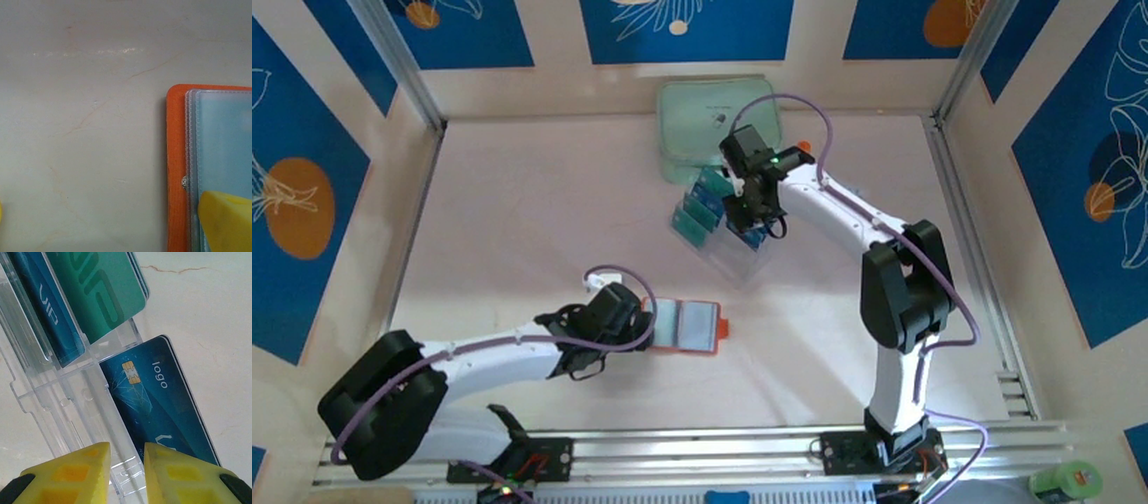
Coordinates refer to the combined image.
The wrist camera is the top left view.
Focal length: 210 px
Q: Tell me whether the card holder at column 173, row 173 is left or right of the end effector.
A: right
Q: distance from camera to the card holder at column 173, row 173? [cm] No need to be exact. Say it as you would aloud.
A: ten centimetres
